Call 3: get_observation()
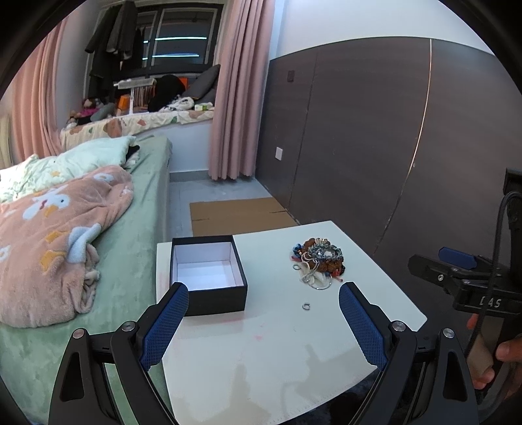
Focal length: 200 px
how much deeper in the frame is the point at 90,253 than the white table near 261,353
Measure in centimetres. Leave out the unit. 5.0
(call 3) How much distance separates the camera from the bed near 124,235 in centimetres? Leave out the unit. 37.8
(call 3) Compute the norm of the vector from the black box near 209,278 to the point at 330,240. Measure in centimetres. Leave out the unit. 28.9
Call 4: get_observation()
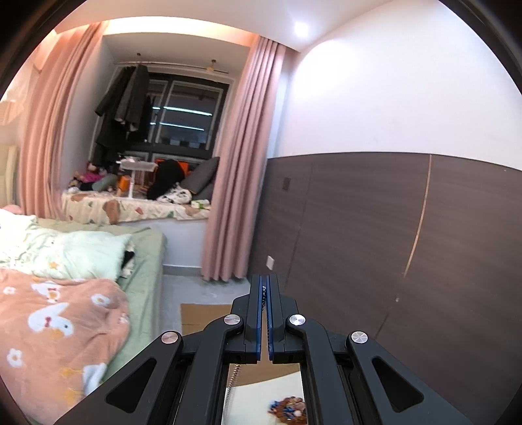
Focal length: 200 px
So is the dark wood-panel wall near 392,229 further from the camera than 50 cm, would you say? Yes.
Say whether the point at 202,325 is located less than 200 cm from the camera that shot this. Yes.
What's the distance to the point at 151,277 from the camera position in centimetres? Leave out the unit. 84.6
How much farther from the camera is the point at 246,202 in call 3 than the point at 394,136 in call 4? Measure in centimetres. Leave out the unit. 83.8
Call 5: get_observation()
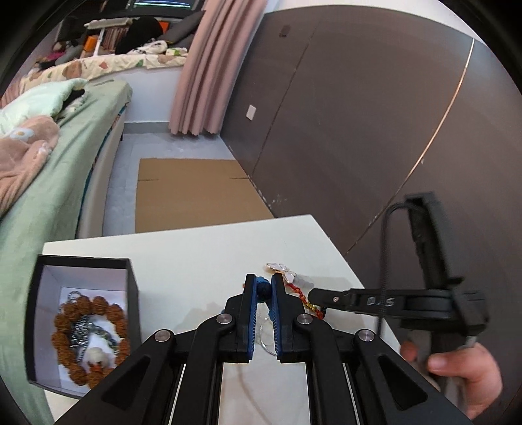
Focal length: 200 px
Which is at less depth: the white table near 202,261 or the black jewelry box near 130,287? black jewelry box
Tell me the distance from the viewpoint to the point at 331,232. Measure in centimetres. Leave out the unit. 74.9
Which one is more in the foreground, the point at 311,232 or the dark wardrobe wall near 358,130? point at 311,232
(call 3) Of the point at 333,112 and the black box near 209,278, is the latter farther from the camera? No.
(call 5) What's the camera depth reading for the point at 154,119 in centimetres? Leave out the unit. 123.9
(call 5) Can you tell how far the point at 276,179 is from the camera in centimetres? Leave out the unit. 100.4
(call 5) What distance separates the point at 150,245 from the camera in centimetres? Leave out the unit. 21.3
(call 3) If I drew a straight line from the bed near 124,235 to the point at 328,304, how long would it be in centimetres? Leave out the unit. 44.4
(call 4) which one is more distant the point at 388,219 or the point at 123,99 point at 123,99
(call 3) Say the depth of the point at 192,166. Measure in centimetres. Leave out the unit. 168.8
